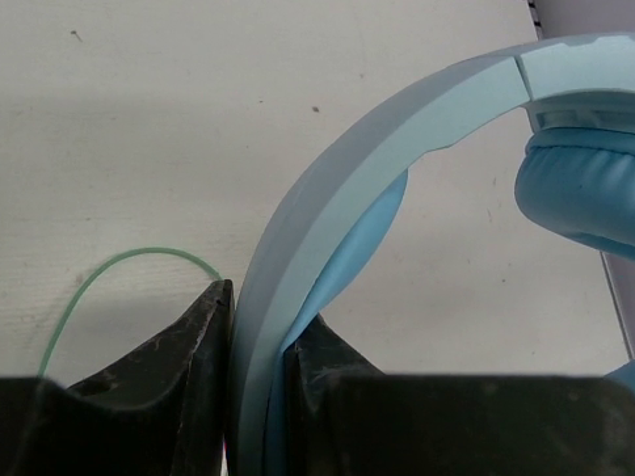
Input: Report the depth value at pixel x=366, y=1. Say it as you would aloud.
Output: Fifty-three centimetres
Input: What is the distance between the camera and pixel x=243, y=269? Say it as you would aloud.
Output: Thirty-nine centimetres
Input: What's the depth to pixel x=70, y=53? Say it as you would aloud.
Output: Thirty-five centimetres
